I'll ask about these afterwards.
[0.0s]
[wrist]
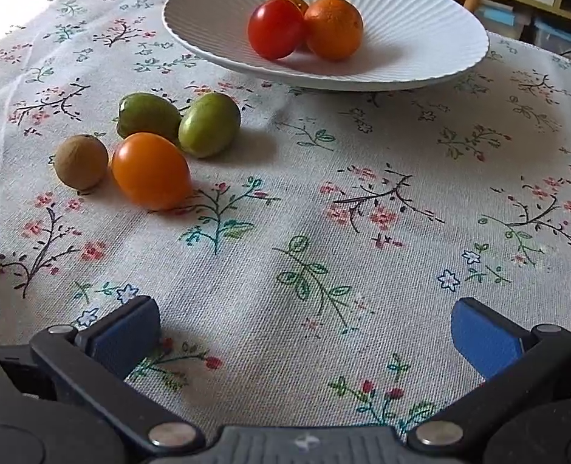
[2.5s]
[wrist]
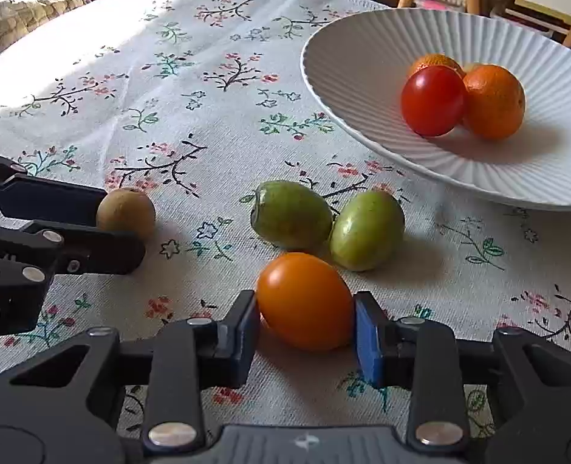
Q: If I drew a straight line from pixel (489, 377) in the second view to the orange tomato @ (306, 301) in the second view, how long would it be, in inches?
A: ~2.8in
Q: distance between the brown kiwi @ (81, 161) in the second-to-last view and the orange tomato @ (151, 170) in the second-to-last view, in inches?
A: Just about 1.5in.
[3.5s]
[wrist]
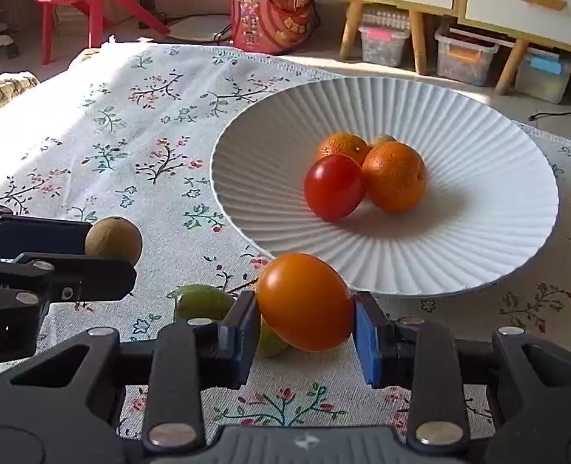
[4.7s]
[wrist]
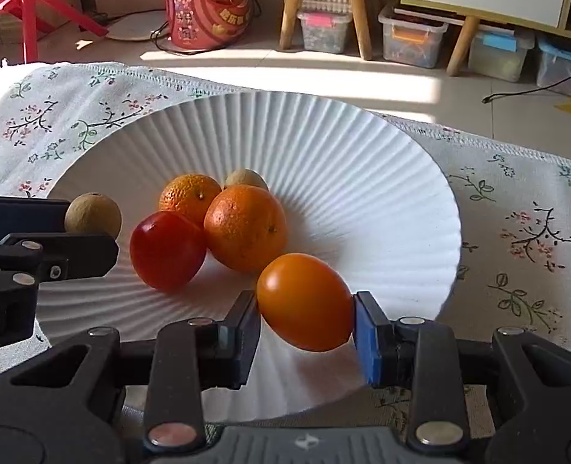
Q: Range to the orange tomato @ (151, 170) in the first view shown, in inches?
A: Maybe 7.0in.
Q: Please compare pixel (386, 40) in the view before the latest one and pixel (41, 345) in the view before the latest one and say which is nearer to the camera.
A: Pixel (41, 345) in the view before the latest one, I think.
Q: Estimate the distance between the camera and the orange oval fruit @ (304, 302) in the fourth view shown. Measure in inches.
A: It's 5.2in away.
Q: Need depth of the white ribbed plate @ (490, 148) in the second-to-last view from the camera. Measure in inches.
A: About 11.0in.
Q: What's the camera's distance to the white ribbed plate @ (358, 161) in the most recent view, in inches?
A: Maybe 9.7in.
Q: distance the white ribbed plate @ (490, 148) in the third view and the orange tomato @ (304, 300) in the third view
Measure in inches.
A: Around 8.4in, point to point.
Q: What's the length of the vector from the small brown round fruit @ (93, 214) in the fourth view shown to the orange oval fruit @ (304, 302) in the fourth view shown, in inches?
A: About 4.0in.
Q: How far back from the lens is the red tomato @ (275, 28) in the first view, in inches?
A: 9.7in from the camera.
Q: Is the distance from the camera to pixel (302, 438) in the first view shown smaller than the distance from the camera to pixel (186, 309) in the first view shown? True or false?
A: true
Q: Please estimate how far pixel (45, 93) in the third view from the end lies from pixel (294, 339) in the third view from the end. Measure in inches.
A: 10.0in or so.
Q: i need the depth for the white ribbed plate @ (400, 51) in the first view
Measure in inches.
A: 10.9in, roughly.
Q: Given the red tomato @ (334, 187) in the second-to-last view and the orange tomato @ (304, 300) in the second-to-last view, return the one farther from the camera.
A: It's the red tomato.
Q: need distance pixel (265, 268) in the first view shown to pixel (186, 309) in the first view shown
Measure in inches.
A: Around 1.3in.
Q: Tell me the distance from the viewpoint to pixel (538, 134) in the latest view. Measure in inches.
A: It's about 33.6in away.
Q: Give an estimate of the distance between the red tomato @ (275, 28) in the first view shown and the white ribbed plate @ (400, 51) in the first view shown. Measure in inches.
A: I'd say 3.5in.
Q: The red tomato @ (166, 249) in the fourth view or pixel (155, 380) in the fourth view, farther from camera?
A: That's the red tomato @ (166, 249) in the fourth view.
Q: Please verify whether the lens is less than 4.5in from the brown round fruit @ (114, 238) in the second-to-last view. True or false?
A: false
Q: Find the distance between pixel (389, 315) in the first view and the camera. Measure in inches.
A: About 6.4in.
